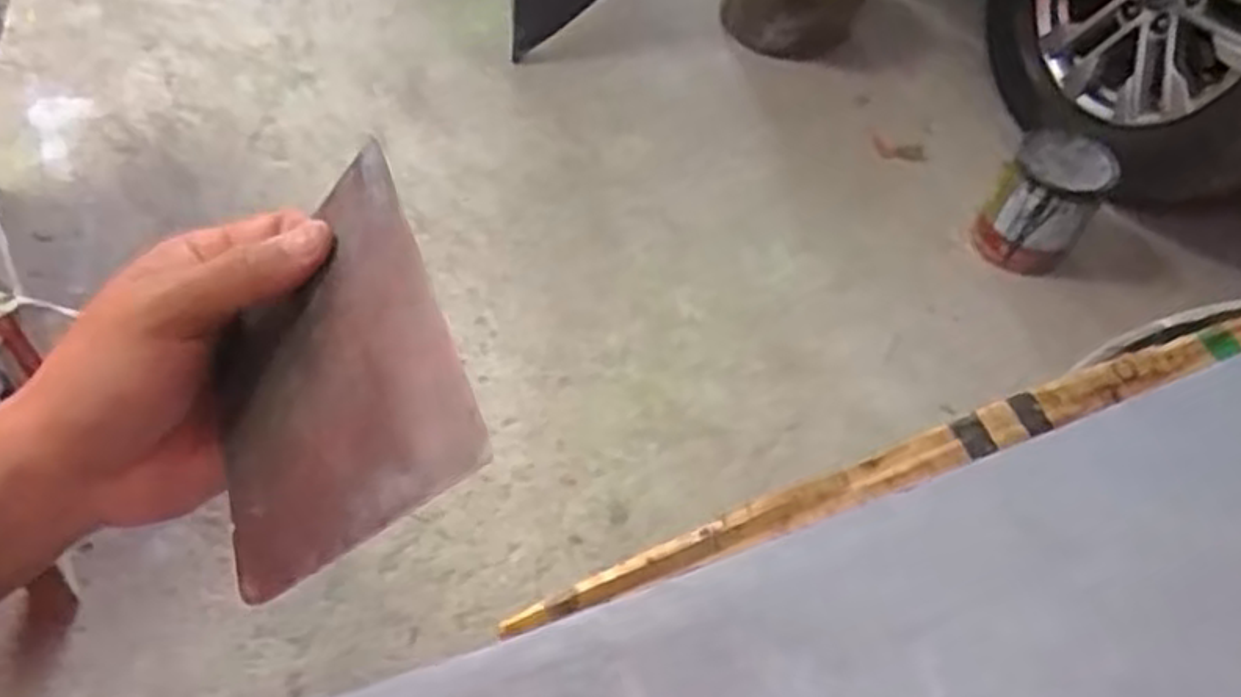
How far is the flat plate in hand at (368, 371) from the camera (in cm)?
30.3
